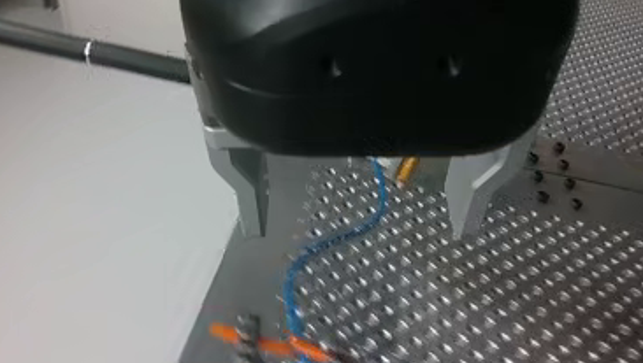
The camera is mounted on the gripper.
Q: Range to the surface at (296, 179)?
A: 0.465 metres
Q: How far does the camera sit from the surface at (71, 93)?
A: 1.607 metres
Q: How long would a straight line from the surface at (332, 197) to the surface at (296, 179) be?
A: 0.037 metres
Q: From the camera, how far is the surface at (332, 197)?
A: 0.453 metres
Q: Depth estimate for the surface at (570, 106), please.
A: 0.635 metres
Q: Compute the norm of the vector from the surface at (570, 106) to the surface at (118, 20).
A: 1.626 metres
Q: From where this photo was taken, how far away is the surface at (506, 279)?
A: 0.405 metres
